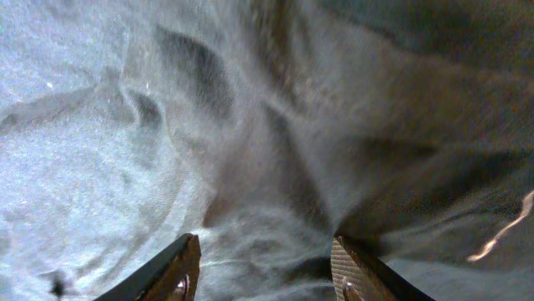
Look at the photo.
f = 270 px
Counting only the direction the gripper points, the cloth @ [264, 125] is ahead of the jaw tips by 1.5 cm.
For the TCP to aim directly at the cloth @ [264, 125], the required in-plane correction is 0.0 cm to the left and 4.0 cm up.
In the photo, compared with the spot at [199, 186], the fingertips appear lower.
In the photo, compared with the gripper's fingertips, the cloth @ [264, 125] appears higher.
